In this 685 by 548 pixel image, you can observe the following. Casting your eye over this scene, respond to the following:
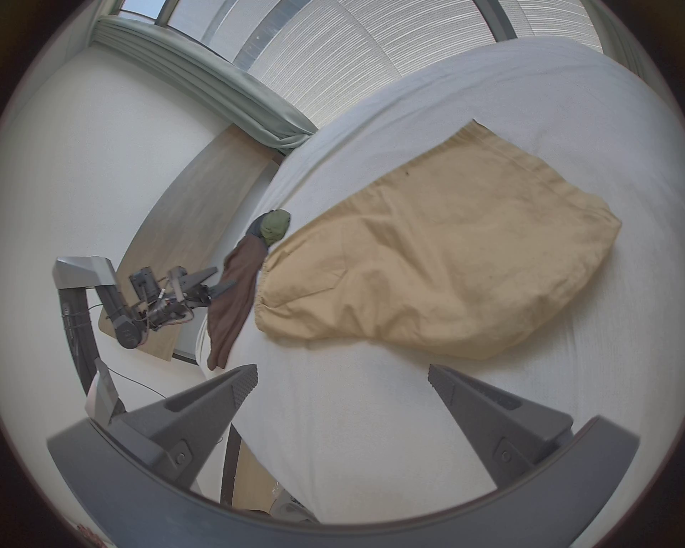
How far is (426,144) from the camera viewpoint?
0.858 ft

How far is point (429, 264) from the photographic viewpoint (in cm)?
17.8

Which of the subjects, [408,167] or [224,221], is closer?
[408,167]

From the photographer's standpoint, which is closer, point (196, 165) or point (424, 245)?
point (424, 245)

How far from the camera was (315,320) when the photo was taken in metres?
0.219

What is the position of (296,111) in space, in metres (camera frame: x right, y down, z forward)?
(-0.298, -1.073, 0.952)

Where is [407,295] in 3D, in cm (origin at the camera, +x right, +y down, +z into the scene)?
(6.0, 1.9, 16.2)

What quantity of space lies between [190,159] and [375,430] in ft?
4.563

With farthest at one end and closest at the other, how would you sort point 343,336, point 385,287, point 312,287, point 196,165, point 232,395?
point 196,165
point 312,287
point 343,336
point 385,287
point 232,395

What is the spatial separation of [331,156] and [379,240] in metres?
0.473

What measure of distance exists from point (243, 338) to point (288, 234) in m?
0.285

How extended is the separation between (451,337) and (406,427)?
0.286 feet

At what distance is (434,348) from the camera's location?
0.419 ft

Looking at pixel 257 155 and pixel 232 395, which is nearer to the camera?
pixel 232 395

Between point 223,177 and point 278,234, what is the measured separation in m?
0.816

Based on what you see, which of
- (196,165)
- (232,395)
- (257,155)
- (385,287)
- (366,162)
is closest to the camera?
(232,395)

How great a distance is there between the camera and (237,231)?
95.5 cm

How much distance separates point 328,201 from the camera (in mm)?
398

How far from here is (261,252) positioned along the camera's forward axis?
1.578 ft

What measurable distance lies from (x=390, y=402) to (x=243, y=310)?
413 mm

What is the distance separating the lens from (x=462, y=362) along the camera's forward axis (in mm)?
122

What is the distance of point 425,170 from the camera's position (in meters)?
0.228

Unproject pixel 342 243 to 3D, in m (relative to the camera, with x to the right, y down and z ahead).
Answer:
(0.001, -0.042, 0.249)
